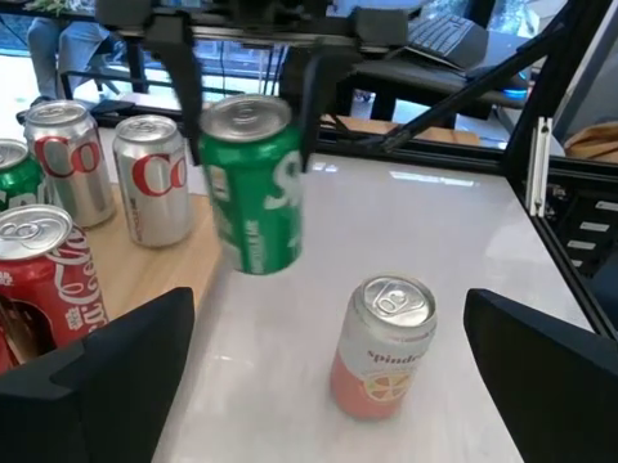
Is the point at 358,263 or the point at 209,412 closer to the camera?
the point at 209,412

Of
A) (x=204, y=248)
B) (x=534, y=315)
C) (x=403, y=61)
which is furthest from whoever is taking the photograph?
(x=403, y=61)

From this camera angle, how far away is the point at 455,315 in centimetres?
45.8

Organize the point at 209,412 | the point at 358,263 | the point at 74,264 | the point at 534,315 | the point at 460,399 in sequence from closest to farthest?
the point at 534,315 < the point at 74,264 < the point at 209,412 < the point at 460,399 < the point at 358,263

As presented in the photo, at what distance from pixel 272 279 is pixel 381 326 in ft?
0.66

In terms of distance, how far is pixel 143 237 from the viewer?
40.3 centimetres

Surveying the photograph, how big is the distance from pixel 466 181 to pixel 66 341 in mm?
614

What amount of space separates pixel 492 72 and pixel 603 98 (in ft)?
8.98

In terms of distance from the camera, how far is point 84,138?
37.5 cm

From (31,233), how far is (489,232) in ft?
1.79

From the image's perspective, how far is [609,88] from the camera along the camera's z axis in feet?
8.99

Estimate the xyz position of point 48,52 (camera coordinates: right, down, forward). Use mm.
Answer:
(-1487, -1025, 2256)

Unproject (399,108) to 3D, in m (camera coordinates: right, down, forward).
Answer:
(0.212, -0.291, 1.007)

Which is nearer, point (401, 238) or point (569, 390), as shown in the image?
point (569, 390)

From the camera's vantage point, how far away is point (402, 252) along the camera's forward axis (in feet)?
1.75

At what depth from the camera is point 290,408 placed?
1.146ft

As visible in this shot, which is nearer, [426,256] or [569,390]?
[569,390]

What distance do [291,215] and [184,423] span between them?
0.19m

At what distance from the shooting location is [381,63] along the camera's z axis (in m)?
0.93

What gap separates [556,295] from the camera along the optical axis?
0.51 metres

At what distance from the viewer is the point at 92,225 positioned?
426 millimetres

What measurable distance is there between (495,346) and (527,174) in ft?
2.20

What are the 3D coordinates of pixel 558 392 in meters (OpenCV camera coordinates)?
(0.044, 0.029, 0.076)
